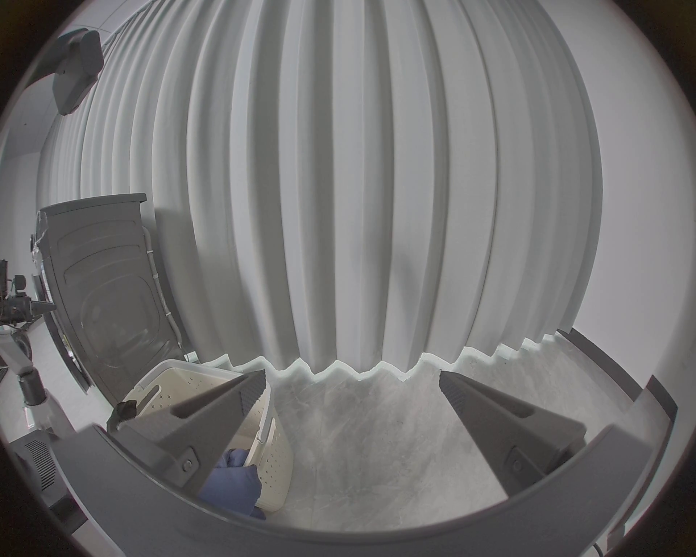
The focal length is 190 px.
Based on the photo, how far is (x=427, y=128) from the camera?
0.465 m

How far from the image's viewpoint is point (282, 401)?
65.8 centimetres

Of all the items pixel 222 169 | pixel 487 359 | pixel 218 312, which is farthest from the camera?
pixel 487 359

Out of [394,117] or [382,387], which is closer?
[394,117]

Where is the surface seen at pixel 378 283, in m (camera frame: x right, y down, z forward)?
(0.107, 0.018, 0.671)

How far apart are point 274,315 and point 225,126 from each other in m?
0.765

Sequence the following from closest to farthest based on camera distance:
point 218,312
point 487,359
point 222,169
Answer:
point 222,169
point 218,312
point 487,359

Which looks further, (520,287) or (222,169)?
(520,287)

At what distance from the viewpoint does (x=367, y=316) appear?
0.693m

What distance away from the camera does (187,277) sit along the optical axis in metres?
0.666

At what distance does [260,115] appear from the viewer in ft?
1.525

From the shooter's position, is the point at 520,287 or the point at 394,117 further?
the point at 520,287

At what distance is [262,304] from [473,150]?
3.123ft

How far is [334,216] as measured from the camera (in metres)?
0.638

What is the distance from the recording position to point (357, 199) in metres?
0.563

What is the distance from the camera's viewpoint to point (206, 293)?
0.651m

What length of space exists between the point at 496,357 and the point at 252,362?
1276 millimetres

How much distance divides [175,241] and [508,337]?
1635mm

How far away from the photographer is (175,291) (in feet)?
2.080

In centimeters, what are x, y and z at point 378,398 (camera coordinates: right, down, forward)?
(12.4, 48.3, 67.6)

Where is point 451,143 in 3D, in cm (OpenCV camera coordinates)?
(37.6, -49.2, 54.3)

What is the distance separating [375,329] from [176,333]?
82.7 cm

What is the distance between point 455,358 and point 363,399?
1.551 feet
